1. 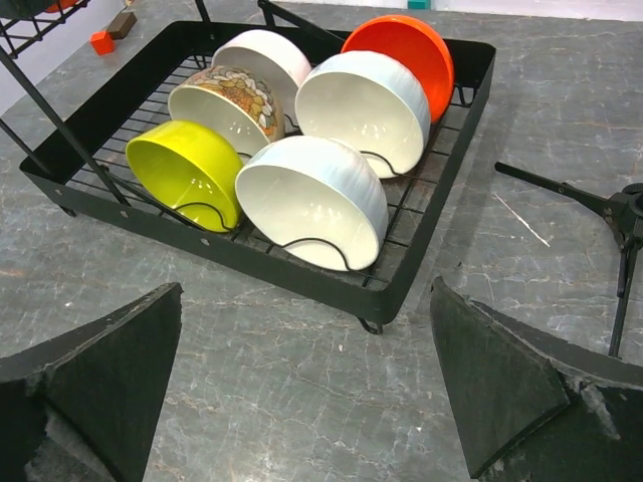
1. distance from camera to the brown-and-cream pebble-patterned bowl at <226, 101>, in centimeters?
36.0
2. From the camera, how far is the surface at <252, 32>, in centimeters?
41.3
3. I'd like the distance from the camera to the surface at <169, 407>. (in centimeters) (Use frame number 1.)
33.2
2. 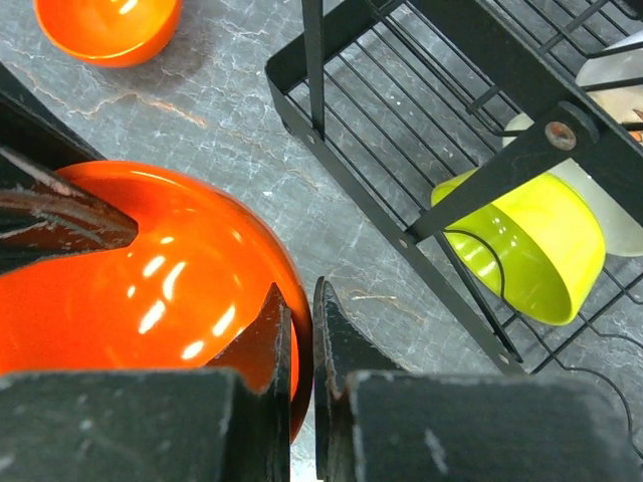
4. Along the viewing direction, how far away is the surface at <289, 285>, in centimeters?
11.7
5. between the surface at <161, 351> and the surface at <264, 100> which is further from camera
surface at <264, 100>
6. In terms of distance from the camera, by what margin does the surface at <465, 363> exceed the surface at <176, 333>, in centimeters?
16.6
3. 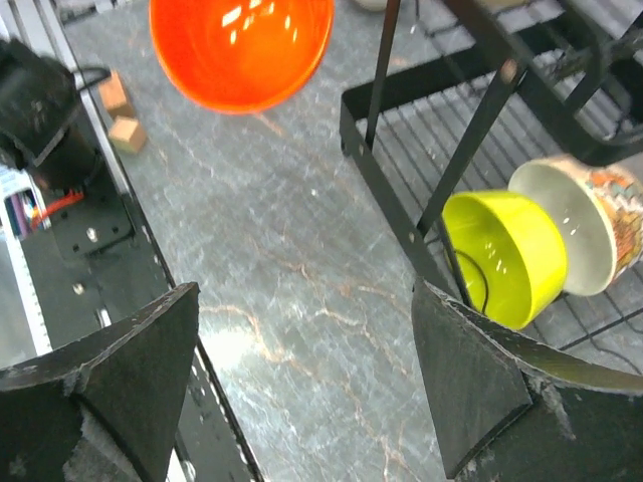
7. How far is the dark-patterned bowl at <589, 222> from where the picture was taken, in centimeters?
30.7
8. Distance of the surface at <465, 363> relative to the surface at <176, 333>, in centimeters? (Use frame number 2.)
24.0
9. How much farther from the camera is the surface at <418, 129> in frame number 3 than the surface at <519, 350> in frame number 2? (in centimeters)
14.1
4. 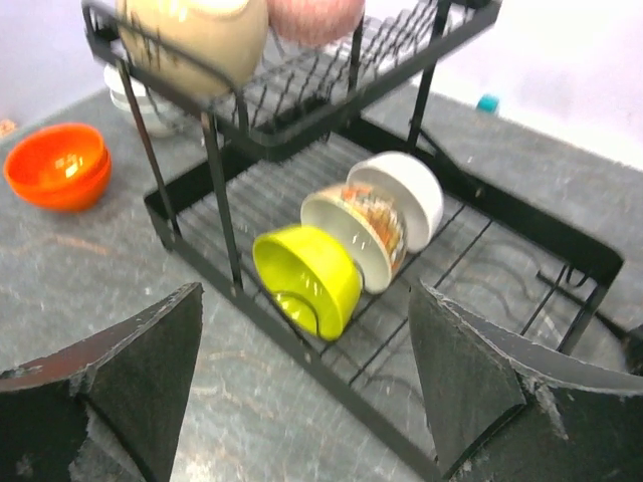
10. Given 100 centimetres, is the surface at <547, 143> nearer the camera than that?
yes
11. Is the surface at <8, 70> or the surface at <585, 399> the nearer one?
surface at <585, 399>
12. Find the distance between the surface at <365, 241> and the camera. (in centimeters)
39.2
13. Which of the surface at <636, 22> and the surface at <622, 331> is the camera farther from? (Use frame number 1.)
surface at <636, 22>
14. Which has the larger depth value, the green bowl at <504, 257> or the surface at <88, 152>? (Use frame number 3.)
surface at <88, 152>
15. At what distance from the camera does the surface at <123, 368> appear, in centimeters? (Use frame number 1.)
10.1
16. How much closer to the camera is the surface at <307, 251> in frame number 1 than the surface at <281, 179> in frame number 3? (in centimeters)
7.7
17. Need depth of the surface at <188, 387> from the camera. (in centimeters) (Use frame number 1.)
33.8
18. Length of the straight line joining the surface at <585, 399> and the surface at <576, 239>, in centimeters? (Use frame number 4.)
45.1
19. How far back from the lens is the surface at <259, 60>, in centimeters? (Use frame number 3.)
27.4
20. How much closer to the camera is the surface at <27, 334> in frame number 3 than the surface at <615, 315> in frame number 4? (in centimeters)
7.8
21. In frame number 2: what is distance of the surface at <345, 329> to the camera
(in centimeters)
9.9
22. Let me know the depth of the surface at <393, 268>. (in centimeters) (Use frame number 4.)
39.2
